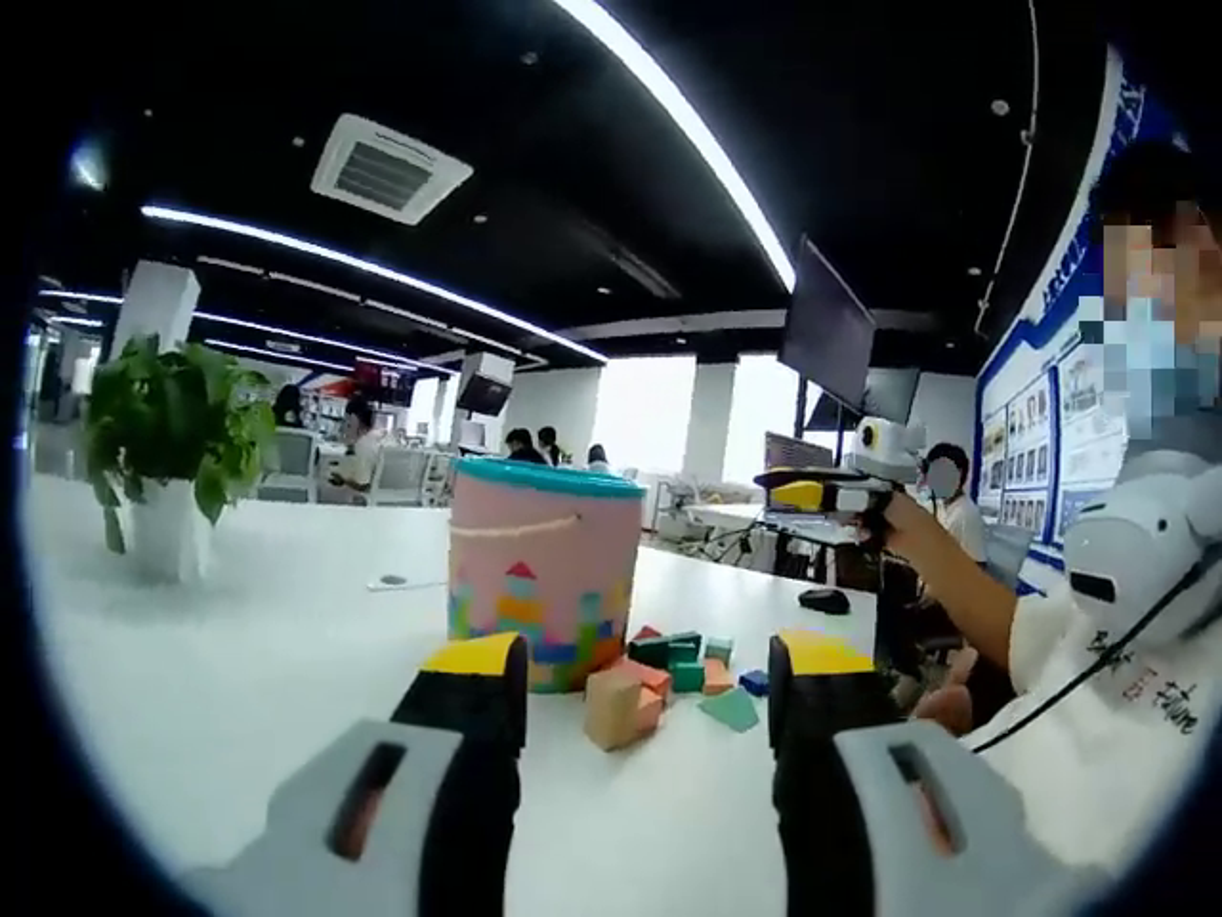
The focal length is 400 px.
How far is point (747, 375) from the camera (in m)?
4.898
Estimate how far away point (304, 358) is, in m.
4.777
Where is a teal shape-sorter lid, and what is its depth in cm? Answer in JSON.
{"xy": [506, 472], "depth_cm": 31.7}
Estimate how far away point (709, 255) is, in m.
3.256
